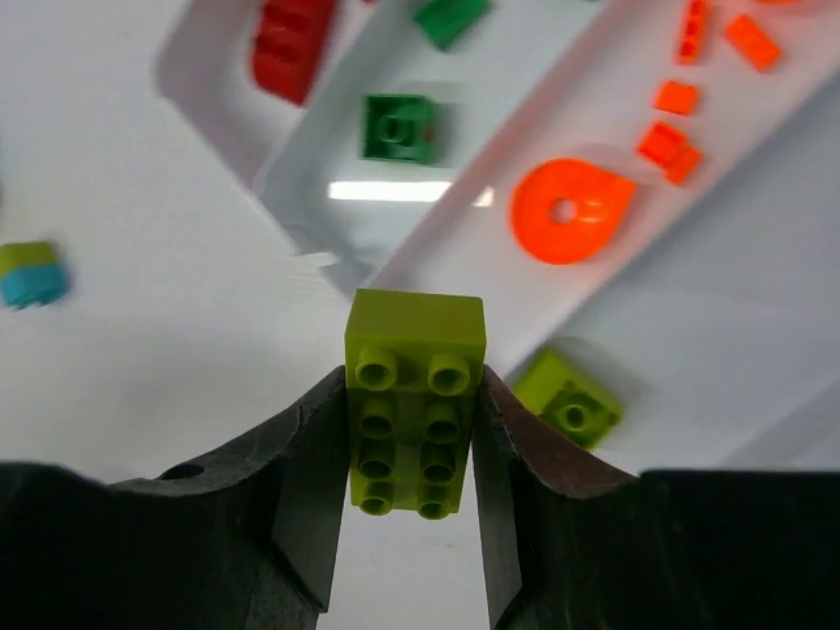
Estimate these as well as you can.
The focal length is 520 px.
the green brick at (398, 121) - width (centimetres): 3.4
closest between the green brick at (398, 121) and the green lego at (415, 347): green lego
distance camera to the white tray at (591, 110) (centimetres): 23.7
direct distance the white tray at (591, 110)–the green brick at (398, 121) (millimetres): 90
